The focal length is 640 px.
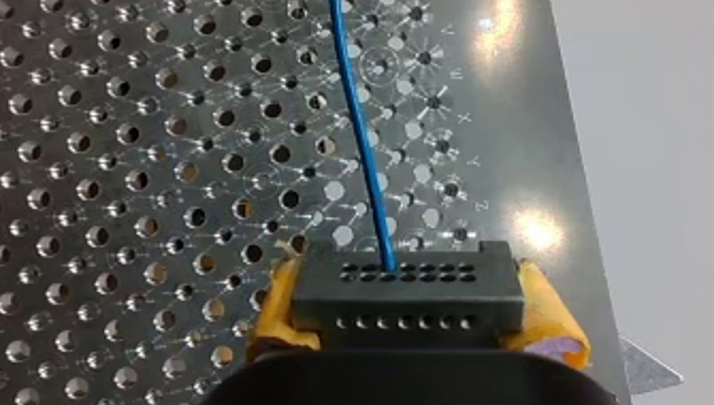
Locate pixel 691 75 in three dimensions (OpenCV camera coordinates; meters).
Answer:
(0.160, -0.061, 0.299)

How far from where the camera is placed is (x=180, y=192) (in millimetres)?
277

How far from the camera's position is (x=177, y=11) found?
0.927 ft

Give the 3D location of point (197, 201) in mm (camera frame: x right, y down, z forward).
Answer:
(-68, 0, 277)

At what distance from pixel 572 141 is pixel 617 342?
0.092 m

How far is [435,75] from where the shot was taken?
28.3cm

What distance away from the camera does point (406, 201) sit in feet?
0.929

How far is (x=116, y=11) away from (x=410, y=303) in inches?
8.79

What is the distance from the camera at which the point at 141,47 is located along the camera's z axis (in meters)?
0.278

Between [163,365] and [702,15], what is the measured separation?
0.293m

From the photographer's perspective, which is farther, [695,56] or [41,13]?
[695,56]

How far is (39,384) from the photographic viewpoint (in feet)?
0.897

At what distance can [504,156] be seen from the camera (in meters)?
0.283

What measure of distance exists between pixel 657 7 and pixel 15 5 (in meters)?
0.285

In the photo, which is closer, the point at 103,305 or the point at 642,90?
the point at 103,305

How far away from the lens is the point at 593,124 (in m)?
0.296
